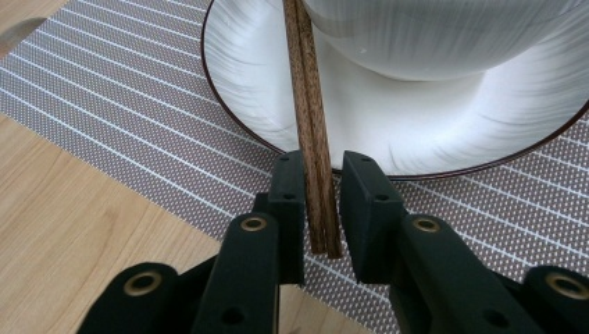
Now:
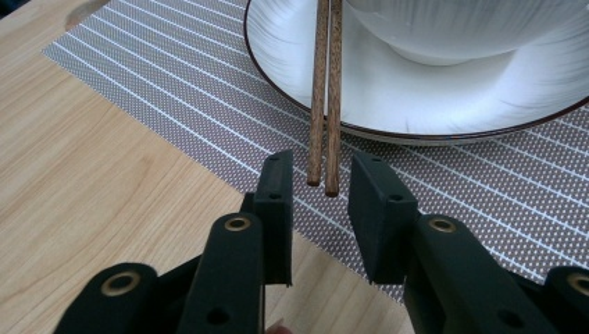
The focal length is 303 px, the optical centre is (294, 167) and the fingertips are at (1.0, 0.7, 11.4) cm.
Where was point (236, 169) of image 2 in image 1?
[213, 216]
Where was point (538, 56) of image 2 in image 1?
[521, 68]
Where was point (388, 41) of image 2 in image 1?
[365, 65]
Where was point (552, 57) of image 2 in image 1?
[533, 67]
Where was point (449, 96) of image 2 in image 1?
[432, 115]
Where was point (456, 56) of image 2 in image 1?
[439, 78]
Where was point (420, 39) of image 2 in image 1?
[400, 63]
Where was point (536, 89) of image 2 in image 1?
[522, 105]
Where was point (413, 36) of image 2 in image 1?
[392, 61]
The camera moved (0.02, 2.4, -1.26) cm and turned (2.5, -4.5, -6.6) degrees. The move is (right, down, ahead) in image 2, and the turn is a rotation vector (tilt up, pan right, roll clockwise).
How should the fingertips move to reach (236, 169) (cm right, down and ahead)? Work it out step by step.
Match in image 1: (213, 216)
Lens distortion: small
Corrected for the turn = (213, 216) rotated by (-2.5, 4.5, 6.6) degrees = (232, 220)
Disparity in y = 220 - 169 = 51 px
Pixels from centre = 220 - 167 = 53 px
Depth = (focal length * move down - pixels from centre * move ahead) / disparity = (303 * 2.4 - 53 * (-1.26)) / 51 = (727.2 - (-66.78)) / 51 = 793.98 / 51 = 15.6 cm
Right of the camera = (x - centre x) * depth / focal length = (236 - 294) * 15.6 / 303 = -3.0 cm
Down from the camera = (y - centre y) * depth / focal length = (169 - 167) * 15.6 / 303 = 0.1 cm
From the fingertips = (right, down, depth) - fingertips = (-3.0, 0.1, 15.6) - (1.0, 0.7, 11.4) = (-4.0, -0.6, 4.2) cm
Between the fingers? no
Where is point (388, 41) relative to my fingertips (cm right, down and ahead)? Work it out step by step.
Match in image 1: (365, 65)
Lens distortion: small
Corrected for the turn = (365, 65) rotated by (-2.5, 4.5, 6.6) degrees = (400, 88)
Disparity in y = 88 - 41 = 47 px
Pixels from centre = 88 - 167 = -79 px
Depth = (focal length * move down - pixels from centre * move ahead) / disparity = (303 * 2.4 - (-79) * (-1.26)) / 47 = (727.2 - 99.54) / 47 = 627.66 / 47 = 13.4 cm
Right of the camera = (x - centre x) * depth / focal length = (388 - 294) * 13.4 / 303 = 4.2 cm
Down from the camera = (y - centre y) * depth / focal length = (41 - 167) * 13.4 / 303 = -5.6 cm
From the fingertips = (right, down, depth) - fingertips = (4.2, -5.6, 13.4) - (1.0, 0.7, 11.4) = (3.2, -6.3, 2.0) cm
Between the fingers? no
